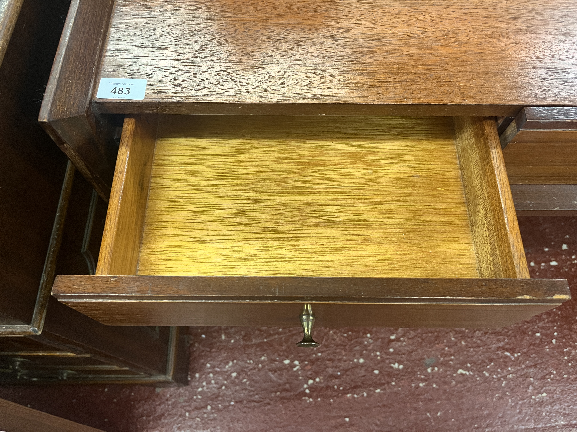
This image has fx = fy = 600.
What's the real length of the white label, longest dimension, in millimetres? Format: JSON
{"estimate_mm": 45}
How far does the white label lie from the point of view of this shot, in millimetres? Format: JSON
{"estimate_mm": 575}
How far are the metal hardware at [307, 328] and the white label at [121, 88] from each other, in millimetres? Format: JSON
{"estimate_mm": 290}
